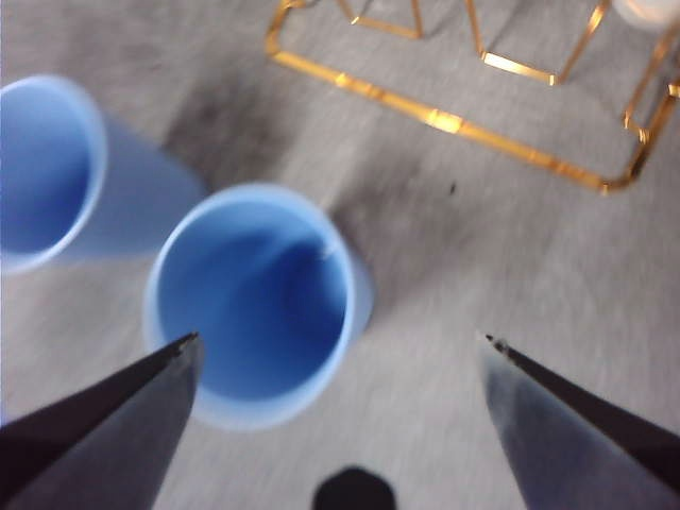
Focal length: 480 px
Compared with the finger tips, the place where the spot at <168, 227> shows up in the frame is higher.
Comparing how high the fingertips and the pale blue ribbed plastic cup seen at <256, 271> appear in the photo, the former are lower.
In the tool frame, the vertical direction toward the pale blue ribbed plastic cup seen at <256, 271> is down.
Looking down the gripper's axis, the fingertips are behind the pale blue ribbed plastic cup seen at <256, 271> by 0.120 meters.
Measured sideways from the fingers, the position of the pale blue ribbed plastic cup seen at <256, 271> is 0.049 meters left.
